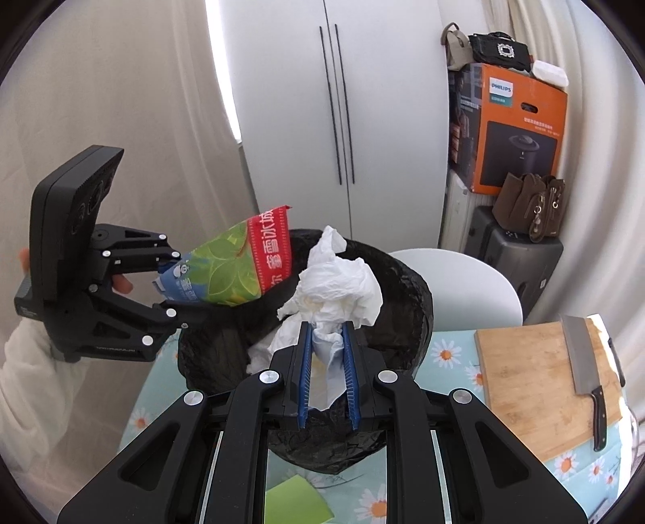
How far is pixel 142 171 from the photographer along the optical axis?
540mm

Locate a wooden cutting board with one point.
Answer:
[524, 375]

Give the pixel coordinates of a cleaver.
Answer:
(581, 367)

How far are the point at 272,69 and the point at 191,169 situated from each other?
582mm

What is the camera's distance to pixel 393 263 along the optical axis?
10.16 inches

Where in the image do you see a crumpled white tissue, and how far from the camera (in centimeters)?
(339, 286), 11.9 centimeters

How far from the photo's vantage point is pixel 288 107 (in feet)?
3.093

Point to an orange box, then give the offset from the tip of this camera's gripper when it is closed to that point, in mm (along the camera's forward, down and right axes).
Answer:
[512, 129], offset (461, -538, 691)

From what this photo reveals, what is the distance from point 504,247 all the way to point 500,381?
1.971 feet

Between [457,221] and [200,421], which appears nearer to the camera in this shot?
[200,421]

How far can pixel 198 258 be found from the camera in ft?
0.533

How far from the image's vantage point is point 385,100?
2.836ft

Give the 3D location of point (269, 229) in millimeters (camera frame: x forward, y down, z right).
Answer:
(169, -26, -36)

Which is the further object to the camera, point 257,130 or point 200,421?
point 257,130

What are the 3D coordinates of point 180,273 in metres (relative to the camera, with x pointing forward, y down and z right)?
(0.159, 0.004, -0.102)

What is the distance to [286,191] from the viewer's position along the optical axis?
1.241m

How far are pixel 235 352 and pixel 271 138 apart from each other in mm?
1058

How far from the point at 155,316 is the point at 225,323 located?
16.1cm

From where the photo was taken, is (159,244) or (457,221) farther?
(457,221)

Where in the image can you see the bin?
[407,319]

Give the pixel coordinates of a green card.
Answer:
[298, 500]

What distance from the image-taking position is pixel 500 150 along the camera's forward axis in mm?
667

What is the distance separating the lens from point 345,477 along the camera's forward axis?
231 mm
